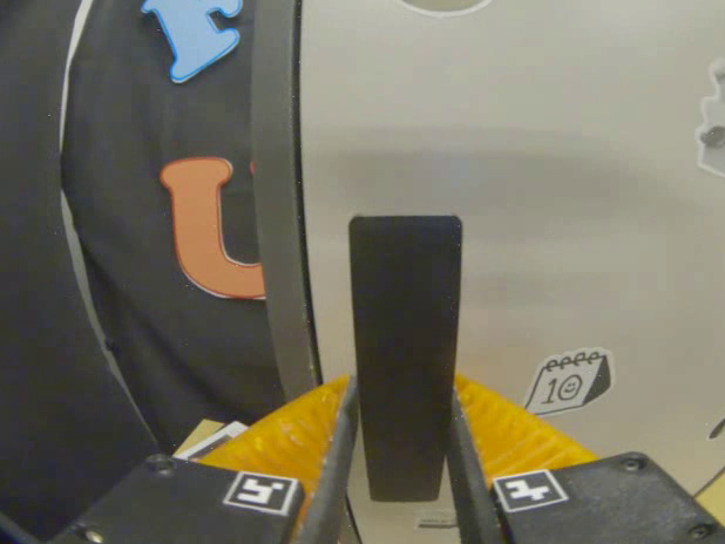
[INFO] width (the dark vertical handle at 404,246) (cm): 3.0
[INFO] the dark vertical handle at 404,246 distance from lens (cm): 10.5
